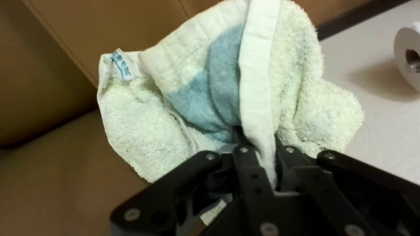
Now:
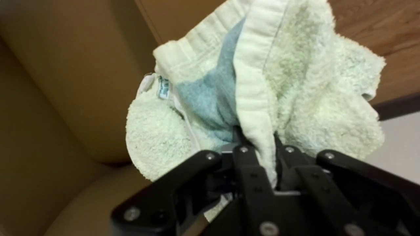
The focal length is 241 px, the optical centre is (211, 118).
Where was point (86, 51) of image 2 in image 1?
out of view
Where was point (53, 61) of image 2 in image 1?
out of view
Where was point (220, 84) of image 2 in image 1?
moved
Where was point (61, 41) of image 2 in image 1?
out of view
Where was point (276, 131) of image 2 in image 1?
moved
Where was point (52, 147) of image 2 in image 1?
out of view
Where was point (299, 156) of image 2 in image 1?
on the gripper
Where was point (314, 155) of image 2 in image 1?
moved
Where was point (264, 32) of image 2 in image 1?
moved
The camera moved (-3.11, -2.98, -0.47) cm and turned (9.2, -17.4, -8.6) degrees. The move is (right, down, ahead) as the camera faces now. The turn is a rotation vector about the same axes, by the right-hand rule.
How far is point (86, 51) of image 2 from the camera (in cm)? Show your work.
Same point in image 1: out of view, so can't triangulate
Estimated depth: about 50.9 cm
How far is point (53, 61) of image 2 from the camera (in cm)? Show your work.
Same point in image 1: out of view, so can't triangulate
Estimated depth: about 56.1 cm
